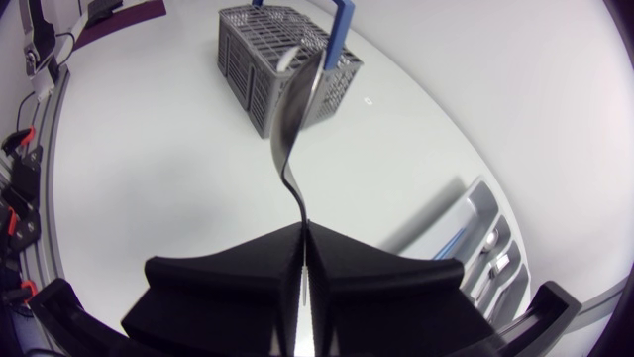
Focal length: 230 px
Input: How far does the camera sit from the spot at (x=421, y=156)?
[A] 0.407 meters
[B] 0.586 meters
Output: [A]
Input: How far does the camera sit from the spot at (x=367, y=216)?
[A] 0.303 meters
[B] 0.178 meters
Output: [A]
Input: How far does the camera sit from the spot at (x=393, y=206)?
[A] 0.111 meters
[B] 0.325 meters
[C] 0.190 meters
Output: [B]
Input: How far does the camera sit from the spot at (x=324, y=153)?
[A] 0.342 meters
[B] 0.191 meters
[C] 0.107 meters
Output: [A]
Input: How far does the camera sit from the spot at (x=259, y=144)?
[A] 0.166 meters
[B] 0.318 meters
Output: [B]
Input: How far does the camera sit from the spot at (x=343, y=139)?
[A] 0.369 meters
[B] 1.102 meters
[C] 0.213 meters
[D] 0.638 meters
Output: [A]
